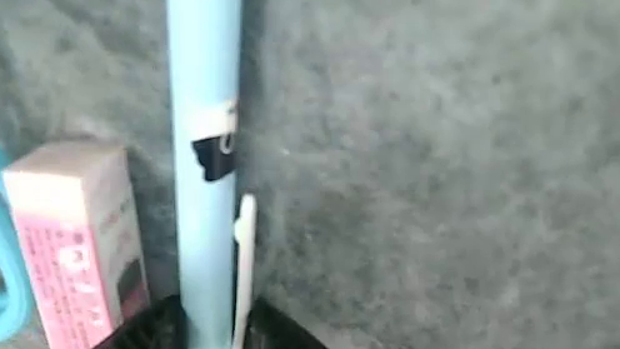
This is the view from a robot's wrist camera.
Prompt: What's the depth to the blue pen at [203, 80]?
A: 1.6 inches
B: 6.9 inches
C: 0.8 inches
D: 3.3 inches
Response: D

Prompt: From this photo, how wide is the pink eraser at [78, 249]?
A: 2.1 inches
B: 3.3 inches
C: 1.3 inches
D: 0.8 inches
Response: D

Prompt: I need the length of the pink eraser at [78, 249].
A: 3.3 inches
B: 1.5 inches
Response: B

